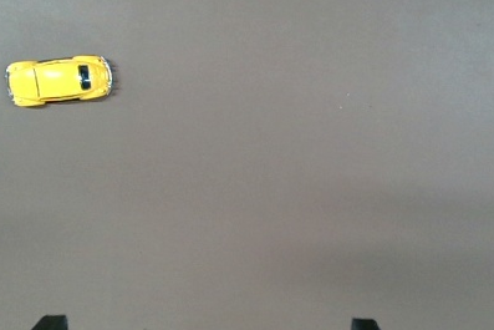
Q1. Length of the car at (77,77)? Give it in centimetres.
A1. Approximately 10.6 cm.

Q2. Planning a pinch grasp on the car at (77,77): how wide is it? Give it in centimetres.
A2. My estimate is 4.1 cm.

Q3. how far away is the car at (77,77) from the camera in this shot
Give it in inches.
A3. The depth is 19.2 in.

